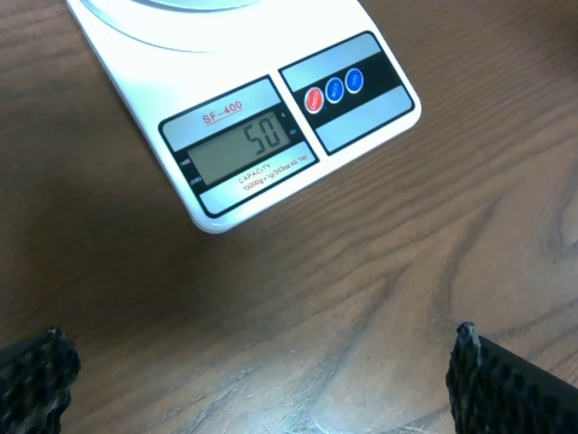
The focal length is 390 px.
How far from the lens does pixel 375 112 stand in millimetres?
226

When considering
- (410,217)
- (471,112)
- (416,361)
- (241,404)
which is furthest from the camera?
(471,112)

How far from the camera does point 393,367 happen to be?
20.3 cm

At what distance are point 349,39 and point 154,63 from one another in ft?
0.369

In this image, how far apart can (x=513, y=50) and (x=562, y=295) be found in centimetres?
17.2

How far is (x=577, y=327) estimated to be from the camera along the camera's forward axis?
0.233m

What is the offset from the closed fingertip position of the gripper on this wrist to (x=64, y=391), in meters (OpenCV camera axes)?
(-0.048, 0.009, -0.003)

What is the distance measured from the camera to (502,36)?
0.942 ft

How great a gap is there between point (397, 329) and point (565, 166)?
164 mm

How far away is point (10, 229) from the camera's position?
180 mm

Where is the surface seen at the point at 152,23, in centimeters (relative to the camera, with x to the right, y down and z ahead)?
(-7.0, -9.9, 19.5)

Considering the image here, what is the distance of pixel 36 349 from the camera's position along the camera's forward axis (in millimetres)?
79

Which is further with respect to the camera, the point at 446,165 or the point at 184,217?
the point at 446,165

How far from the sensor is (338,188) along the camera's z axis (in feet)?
0.736

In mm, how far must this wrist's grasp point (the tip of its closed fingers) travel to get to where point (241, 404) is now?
104

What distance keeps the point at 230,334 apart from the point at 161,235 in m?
0.060

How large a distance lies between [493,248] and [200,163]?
175mm

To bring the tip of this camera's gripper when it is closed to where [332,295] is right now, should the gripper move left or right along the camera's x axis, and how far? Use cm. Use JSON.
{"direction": "right", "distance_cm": 2.9}

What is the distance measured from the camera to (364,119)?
224mm

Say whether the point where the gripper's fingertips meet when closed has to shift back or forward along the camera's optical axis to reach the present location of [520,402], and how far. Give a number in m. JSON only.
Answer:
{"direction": "back", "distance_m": 0.020}

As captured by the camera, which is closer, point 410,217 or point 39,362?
point 39,362

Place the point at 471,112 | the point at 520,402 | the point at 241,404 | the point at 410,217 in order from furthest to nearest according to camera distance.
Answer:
the point at 471,112
the point at 410,217
the point at 241,404
the point at 520,402

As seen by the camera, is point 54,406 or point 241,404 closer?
point 54,406

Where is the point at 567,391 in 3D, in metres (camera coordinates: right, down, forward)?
(0.047, 0.030, 0.069)

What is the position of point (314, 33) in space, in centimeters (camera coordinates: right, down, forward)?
(1.4, -10.5, 22.5)

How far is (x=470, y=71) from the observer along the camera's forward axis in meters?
0.271

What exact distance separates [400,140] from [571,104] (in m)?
0.139
